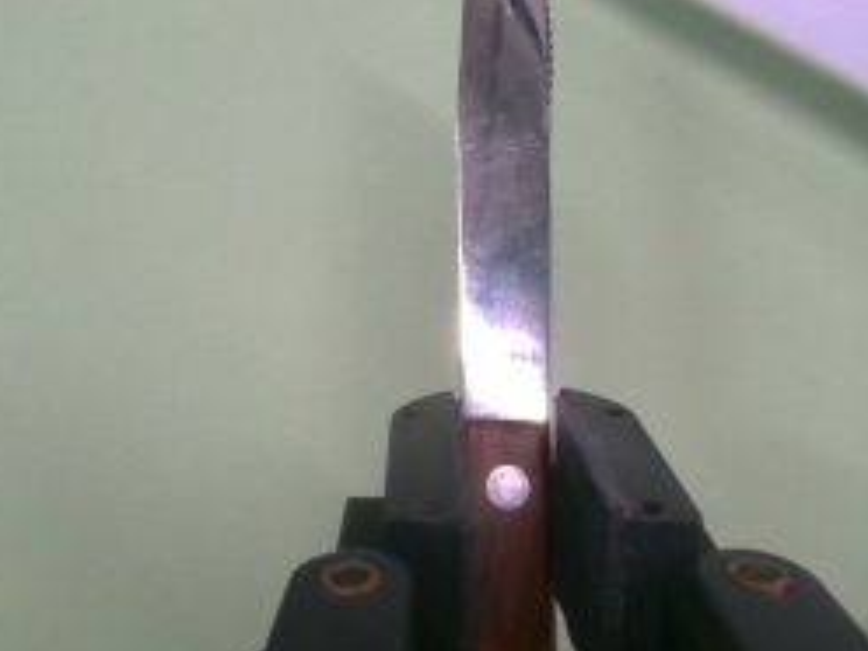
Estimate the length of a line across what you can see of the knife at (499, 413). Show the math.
True span ≈ 1.0 cm
Endpoints: (463, 413), (547, 413)
Apparent span = 547 − 463 = 84 px
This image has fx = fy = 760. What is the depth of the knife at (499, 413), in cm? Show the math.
Depth = focal length × true span ÷ apparent span = 760 × 1.0 ÷ 84 = 9.0 cm
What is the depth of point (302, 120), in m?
0.197
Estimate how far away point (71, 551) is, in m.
0.167
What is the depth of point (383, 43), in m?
0.201
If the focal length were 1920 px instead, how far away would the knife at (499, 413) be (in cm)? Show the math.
Depth = focal length × true span ÷ apparent span = 1920 × 1.0 ÷ 84 = 22.9 cm
